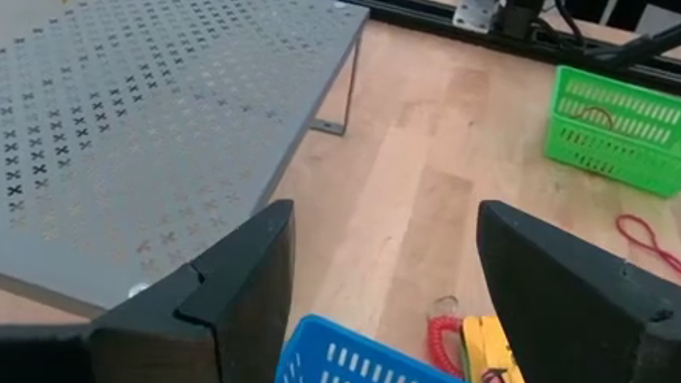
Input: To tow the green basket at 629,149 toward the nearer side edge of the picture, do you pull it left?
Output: No.
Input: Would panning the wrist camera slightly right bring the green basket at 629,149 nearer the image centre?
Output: Yes.
